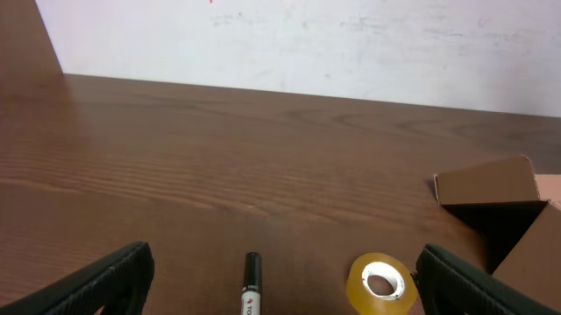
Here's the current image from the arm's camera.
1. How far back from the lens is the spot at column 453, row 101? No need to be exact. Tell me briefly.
Maybe 0.57 m.
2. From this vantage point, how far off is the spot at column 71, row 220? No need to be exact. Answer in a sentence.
It's 0.30 m away.
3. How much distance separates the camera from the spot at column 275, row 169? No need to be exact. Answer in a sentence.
I'd estimate 0.39 m.
